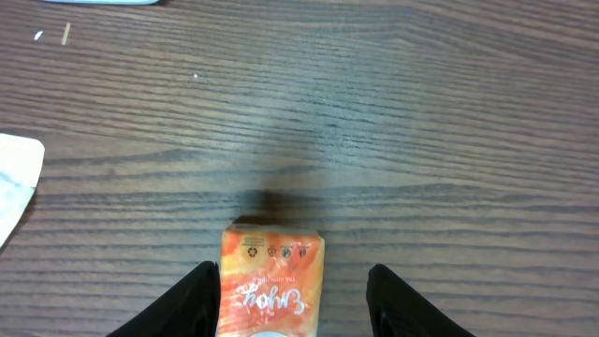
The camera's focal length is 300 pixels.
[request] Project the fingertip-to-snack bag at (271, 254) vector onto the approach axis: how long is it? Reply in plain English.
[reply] Around 1.9 inches forward.
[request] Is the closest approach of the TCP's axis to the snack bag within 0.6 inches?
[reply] no
